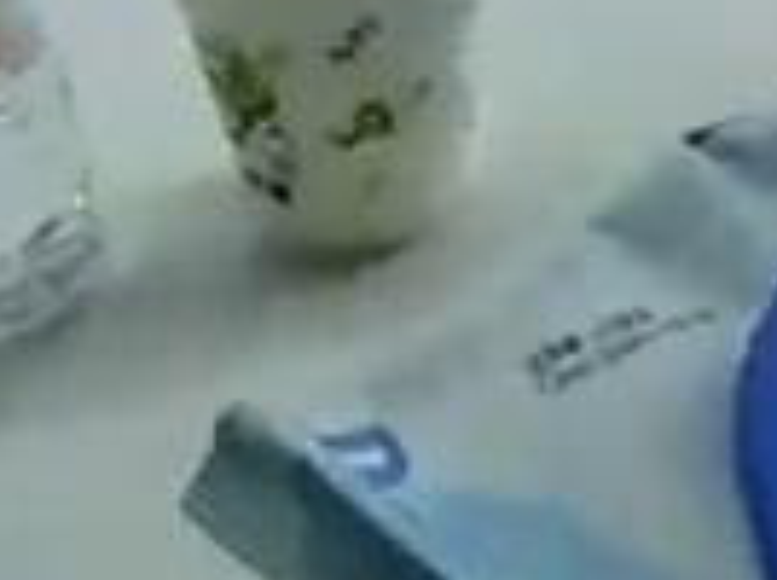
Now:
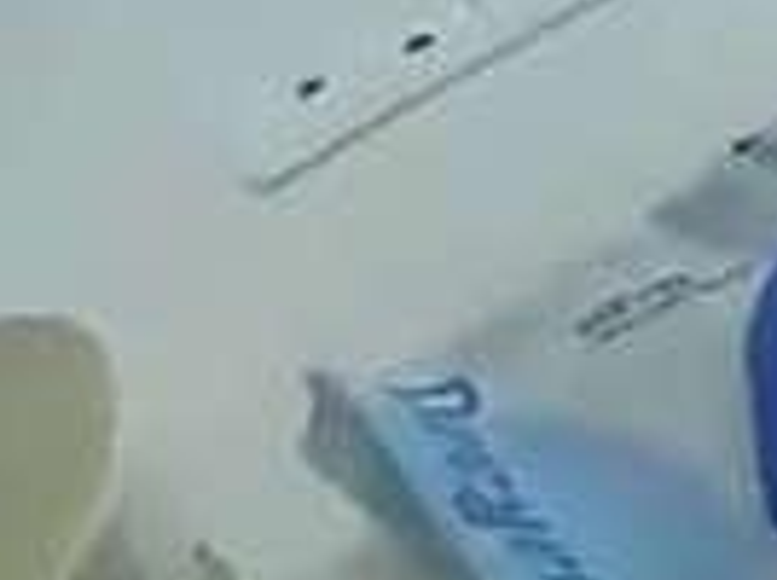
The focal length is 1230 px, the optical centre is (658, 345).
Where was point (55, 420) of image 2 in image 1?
out of view
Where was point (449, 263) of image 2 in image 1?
out of view
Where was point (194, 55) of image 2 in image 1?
out of view
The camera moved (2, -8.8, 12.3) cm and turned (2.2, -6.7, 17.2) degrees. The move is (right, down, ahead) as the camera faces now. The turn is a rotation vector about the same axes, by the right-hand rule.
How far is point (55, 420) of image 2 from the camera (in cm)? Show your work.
Match in image 1: out of view, so can't triangulate
Estimated depth ≈ 13.2 cm
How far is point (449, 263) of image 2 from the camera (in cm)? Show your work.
Match in image 1: out of view, so can't triangulate
Estimated depth ≈ 26.0 cm
